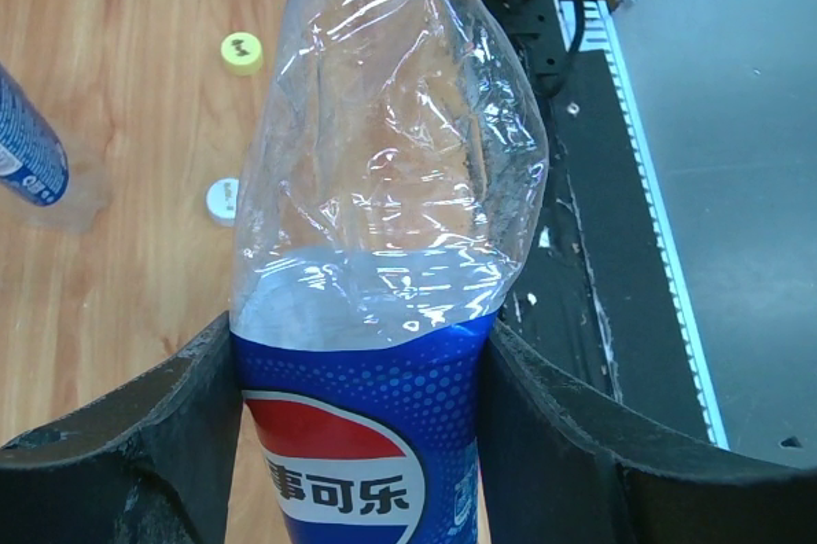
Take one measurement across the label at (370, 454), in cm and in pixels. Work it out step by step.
Physical size ≈ 4.7 cm
Opposite edges: (267, 463), (475, 446)
Apparent size = sqrt((475 - 267)^2 + (463 - 446)^2) = 209 px
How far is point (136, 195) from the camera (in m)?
0.39
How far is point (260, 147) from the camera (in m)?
0.11
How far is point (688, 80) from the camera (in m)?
0.46
